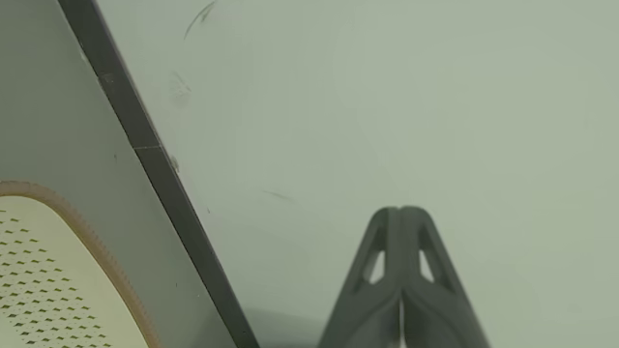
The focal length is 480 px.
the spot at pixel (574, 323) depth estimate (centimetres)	65.5
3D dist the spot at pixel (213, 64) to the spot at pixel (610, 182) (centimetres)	53.4
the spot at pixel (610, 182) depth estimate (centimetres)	54.4
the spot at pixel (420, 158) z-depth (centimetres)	62.6
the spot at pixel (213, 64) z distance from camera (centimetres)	63.6
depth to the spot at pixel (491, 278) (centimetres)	69.4
